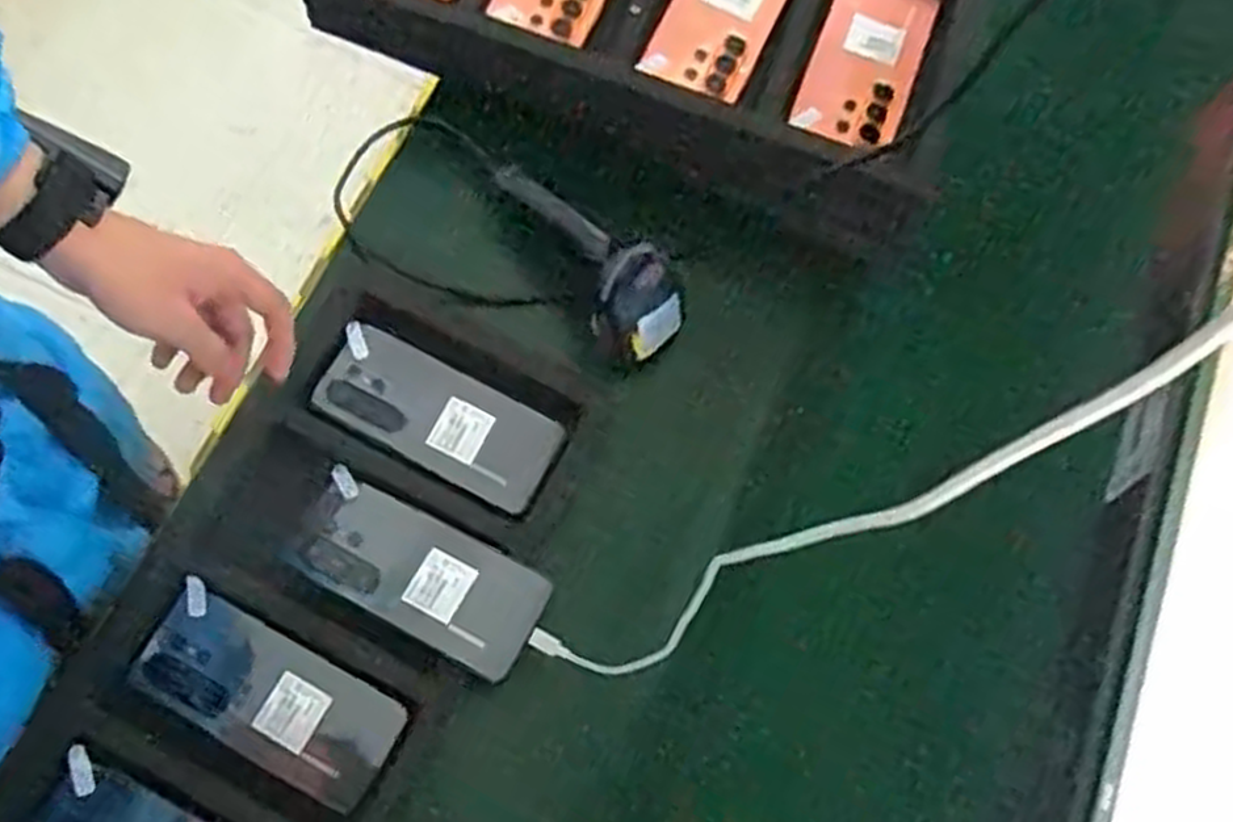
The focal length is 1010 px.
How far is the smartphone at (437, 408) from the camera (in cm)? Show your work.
Opposite edges: (333, 358), (546, 477)
True span across the view ≈ 17.4 cm
Apparent span = √((546 − 333)² + (477 − 358)²) = 244 px
Depth = focal length × true span ÷ apparent span = 1010 × 17.4 ÷ 244 = 72.0 cm
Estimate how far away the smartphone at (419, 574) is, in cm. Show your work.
Opposite edges: (305, 508), (530, 639)
True span across the view ≈ 17.2 cm
Apparent span = √((530 − 305)² + (639 − 508)²) = 260 px
Depth = focal length × true span ÷ apparent span = 1010 × 17.2 ÷ 260 = 66.8 cm
